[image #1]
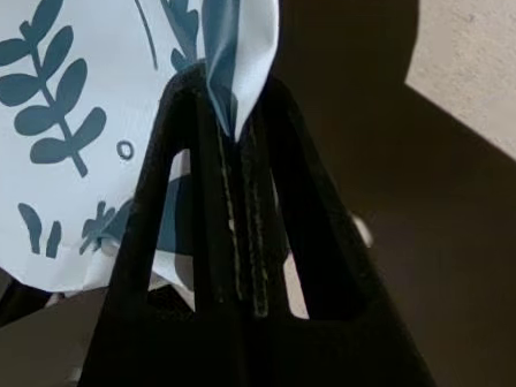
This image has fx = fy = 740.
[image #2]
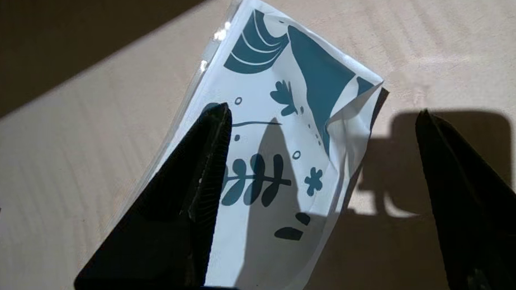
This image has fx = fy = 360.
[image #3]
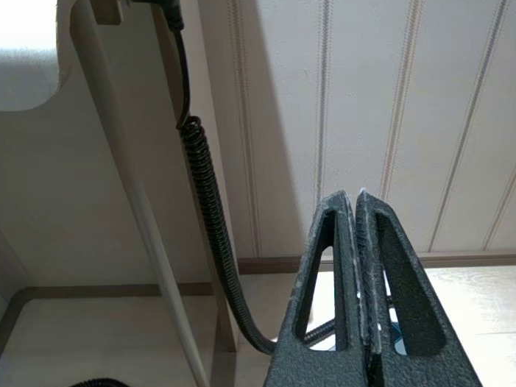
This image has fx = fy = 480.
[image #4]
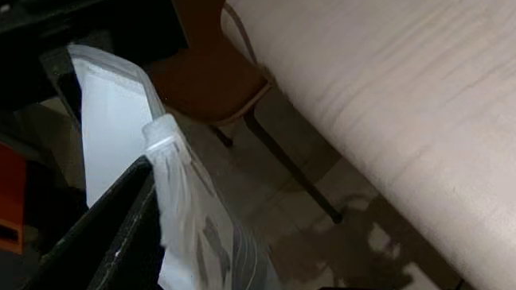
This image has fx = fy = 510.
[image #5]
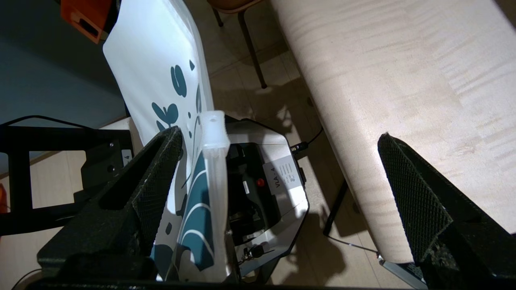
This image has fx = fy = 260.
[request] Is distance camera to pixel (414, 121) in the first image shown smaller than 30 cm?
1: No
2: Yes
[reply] 2: Yes
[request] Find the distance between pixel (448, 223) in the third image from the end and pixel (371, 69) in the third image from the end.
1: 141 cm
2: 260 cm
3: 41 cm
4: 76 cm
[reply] 3: 41 cm
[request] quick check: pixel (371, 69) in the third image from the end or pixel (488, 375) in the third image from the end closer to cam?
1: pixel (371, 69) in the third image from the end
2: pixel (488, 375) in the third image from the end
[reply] 1: pixel (371, 69) in the third image from the end
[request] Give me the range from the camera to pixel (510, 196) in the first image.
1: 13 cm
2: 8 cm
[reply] 1: 13 cm
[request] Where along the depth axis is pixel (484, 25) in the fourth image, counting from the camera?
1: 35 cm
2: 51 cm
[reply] 1: 35 cm
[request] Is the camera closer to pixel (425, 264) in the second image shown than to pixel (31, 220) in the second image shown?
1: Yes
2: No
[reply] 1: Yes
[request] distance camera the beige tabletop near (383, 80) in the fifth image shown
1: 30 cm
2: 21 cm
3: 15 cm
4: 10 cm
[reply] 1: 30 cm
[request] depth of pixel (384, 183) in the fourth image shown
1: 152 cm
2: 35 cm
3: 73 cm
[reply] 2: 35 cm
